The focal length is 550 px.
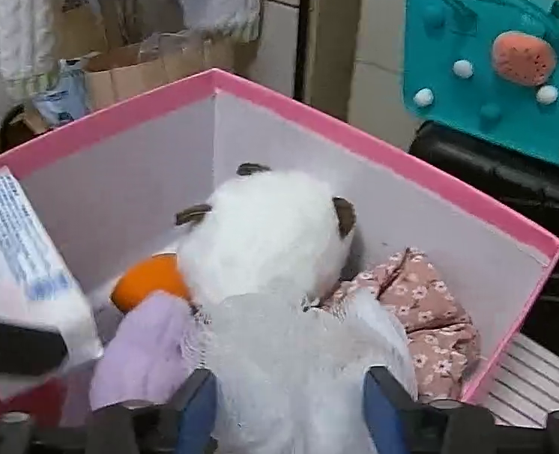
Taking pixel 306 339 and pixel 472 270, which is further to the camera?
pixel 472 270

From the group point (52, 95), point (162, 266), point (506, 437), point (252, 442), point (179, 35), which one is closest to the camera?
point (506, 437)

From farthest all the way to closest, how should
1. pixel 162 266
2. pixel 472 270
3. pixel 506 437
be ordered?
pixel 162 266 → pixel 472 270 → pixel 506 437

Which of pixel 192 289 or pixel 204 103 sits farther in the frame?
pixel 204 103

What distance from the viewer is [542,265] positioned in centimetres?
21.0

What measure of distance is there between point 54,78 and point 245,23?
1.479 feet

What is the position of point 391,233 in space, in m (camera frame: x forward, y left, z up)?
(0.263, -0.053, -0.003)

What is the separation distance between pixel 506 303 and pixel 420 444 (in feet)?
0.513

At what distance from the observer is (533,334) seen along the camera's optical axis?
81.3cm

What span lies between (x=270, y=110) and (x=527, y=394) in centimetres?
20.8

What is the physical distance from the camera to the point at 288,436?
0.130 m

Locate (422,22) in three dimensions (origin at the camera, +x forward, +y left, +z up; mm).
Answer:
(711, -194, 281)

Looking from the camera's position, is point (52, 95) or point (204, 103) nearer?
point (204, 103)

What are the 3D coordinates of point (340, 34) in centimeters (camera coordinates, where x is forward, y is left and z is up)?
(116.8, -13.2, 42.3)

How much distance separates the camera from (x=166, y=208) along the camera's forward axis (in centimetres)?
32.5

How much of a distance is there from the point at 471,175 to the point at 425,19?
227mm

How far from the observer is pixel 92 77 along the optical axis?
1.090m

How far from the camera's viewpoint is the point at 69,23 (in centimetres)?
133.9

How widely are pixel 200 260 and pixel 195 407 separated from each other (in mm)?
139

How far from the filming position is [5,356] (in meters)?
0.141

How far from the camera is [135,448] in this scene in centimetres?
7.9

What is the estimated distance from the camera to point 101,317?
0.965 ft

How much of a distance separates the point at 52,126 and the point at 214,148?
1150 millimetres
